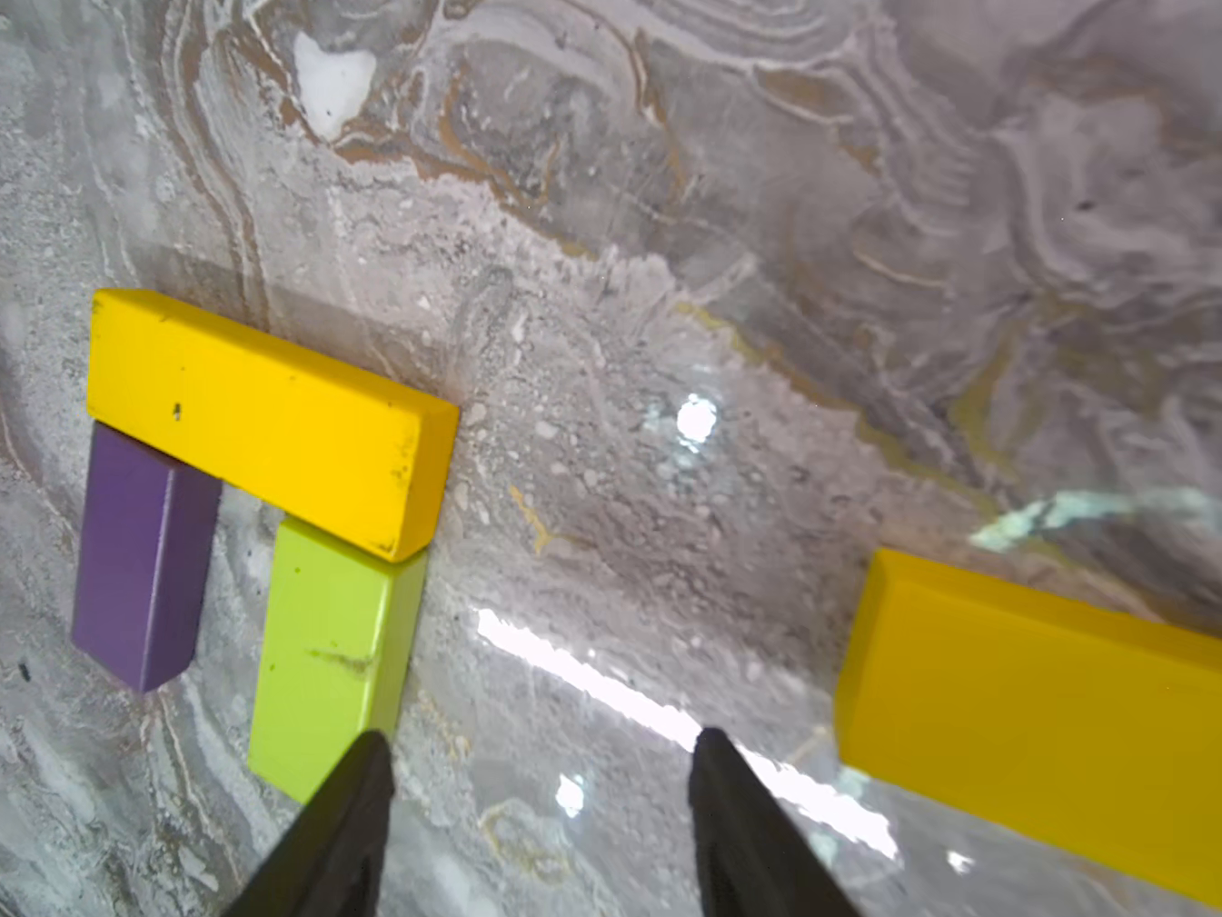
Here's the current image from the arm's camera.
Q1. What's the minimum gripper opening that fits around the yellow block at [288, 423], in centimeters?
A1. 3.1 cm.

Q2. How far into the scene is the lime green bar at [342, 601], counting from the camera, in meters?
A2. 0.127 m.

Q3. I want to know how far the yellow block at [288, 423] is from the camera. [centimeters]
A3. 12.5 cm.

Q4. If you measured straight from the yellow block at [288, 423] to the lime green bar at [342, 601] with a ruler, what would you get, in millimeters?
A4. 36 mm.

